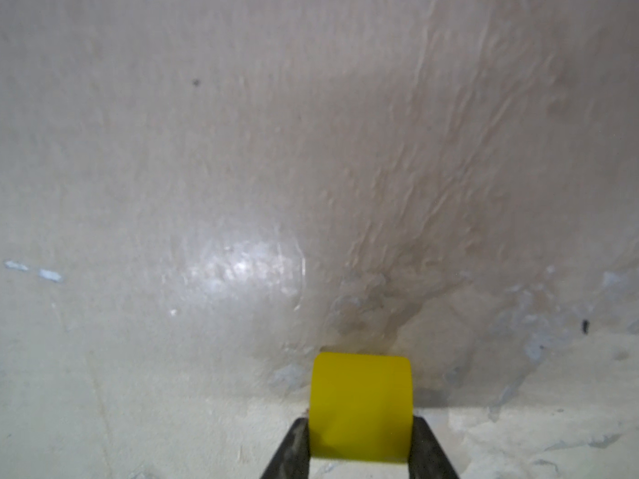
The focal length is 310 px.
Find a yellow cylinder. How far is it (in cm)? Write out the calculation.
Pixel: (361, 412)
Opposite edges: (310, 404), (412, 410)
Apparent size = √((412 - 310)² + (410 - 404)²) = 102 px
Physical size ≈ 2.9 cm
Depth = focal length × physical size / apparent size = 310 × 2.9 / 102 = 8.8 cm
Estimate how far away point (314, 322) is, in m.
0.094
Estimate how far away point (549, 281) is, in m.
0.085
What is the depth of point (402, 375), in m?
0.092
